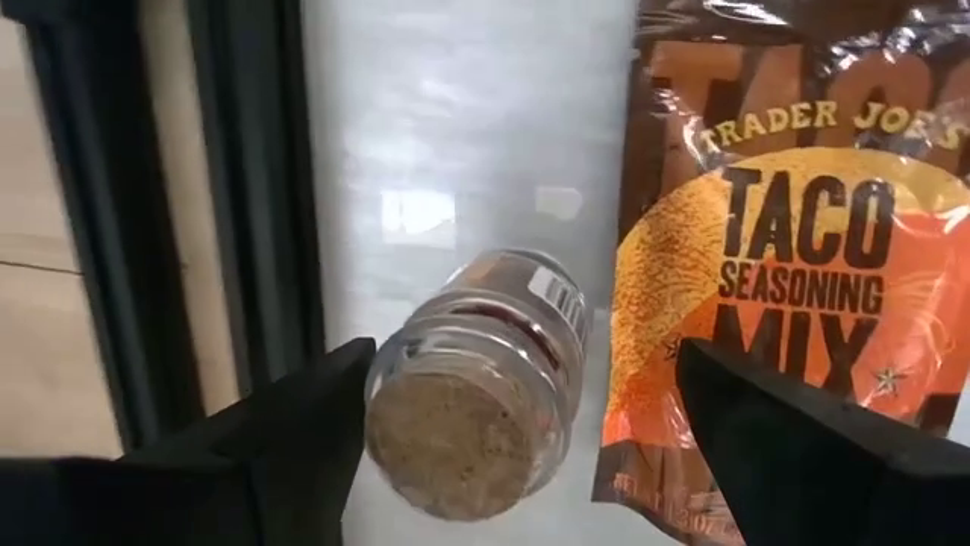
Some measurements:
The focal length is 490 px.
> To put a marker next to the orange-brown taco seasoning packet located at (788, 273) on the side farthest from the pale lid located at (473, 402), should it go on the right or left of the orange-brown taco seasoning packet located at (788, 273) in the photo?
right
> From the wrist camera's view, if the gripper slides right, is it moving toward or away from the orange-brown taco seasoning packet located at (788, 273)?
toward
